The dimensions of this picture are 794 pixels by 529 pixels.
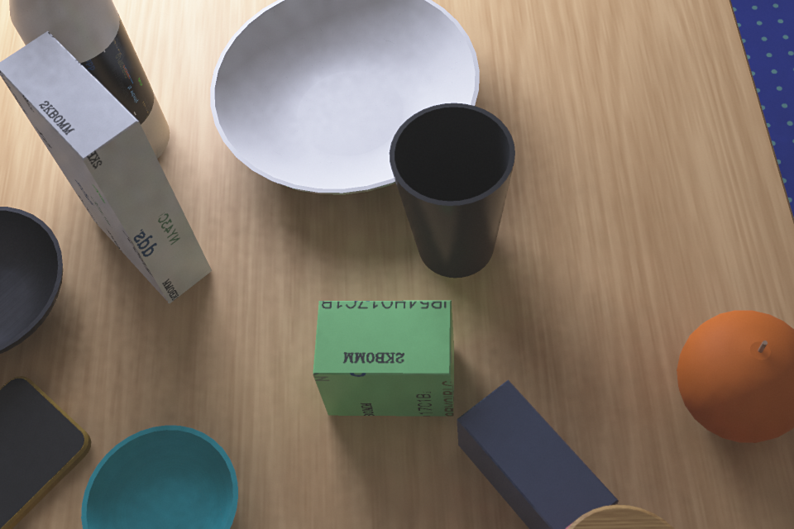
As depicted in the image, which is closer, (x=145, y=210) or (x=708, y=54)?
(x=145, y=210)

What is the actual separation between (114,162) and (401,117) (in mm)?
242

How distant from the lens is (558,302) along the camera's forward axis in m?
0.631

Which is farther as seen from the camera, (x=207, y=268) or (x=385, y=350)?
(x=207, y=268)

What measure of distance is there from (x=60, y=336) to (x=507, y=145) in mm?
314

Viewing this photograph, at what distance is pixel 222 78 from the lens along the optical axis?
0.697 m

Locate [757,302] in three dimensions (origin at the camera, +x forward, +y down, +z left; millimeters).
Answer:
(620, 24, -226)

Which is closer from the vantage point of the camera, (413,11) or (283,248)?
(283,248)

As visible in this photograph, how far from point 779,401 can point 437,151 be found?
24.4 cm

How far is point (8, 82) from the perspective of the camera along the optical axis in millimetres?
543

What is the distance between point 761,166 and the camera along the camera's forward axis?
67.0 cm

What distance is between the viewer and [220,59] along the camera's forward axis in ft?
2.296

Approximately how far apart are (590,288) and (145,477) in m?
0.299

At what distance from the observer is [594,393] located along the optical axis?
0.599m

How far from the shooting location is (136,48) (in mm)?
765

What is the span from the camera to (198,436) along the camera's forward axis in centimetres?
58.3

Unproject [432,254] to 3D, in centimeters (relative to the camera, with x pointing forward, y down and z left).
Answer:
(62.2, -0.6, -2.2)
